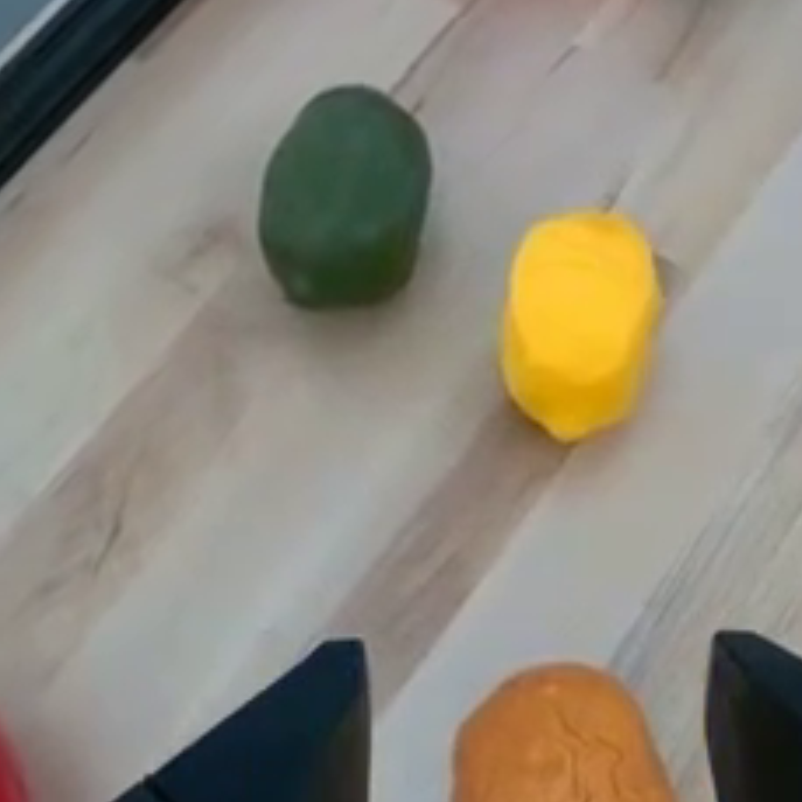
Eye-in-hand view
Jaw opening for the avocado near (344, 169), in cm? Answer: 5.1cm
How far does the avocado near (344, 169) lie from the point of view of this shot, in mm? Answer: 343mm
